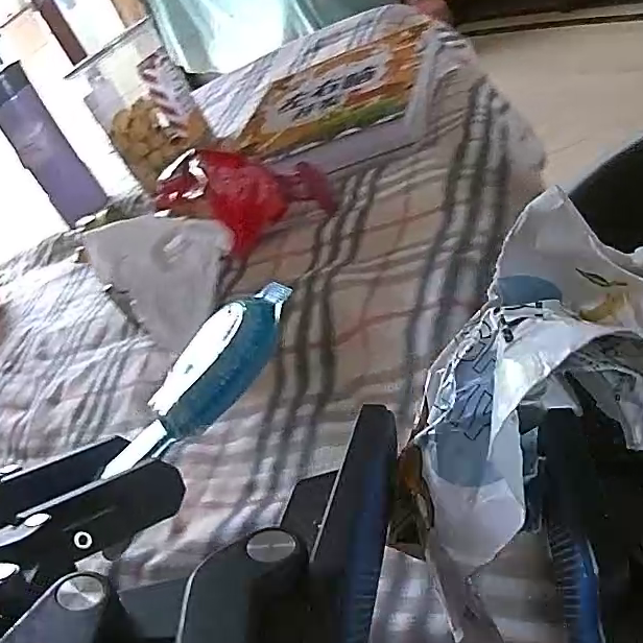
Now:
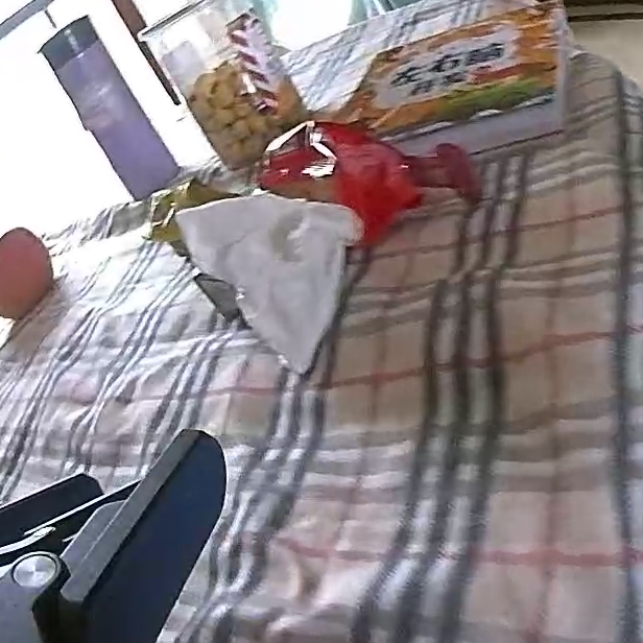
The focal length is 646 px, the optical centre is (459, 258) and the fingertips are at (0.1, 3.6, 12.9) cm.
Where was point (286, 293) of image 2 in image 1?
[169, 298]
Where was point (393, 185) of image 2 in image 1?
[262, 201]
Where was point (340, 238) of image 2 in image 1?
[214, 249]
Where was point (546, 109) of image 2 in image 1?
[398, 124]
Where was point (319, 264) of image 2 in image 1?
[196, 272]
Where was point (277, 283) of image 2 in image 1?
[160, 290]
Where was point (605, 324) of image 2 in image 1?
[407, 304]
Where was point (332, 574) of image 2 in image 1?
[195, 520]
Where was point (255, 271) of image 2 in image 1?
[142, 281]
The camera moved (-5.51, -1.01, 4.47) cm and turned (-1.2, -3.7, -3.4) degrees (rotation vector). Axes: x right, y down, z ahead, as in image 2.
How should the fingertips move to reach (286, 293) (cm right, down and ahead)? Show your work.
Match in image 1: (169, 298)
Lens distortion: too large to triangulate
Depth by eye: about 27.4 cm
Right of the camera: about -7.5 cm
Down from the camera: about 1.5 cm
Offset = (right, down, depth) - fingertips = (-7.5, 1.5, 27.4) - (0.1, 3.6, 12.9) = (-7.6, -2.1, 14.5) cm
Between the fingers? no
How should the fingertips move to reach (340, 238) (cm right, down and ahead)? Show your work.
Match in image 1: (214, 249)
Lens distortion: too large to triangulate
Depth by eye: about 28.8 cm
Right of the camera = (x - centre x) * depth / focal length = (340 - 459) * 28.8 / 646 = -5.3 cm
Down from the camera = (y - centre y) * depth / focal length = (238 - 258) * 28.8 / 646 = -0.9 cm
Offset = (right, down, depth) - fingertips = (-5.3, -0.9, 28.8) - (0.1, 3.6, 12.9) = (-5.4, -4.5, 15.9) cm
Between the fingers? no
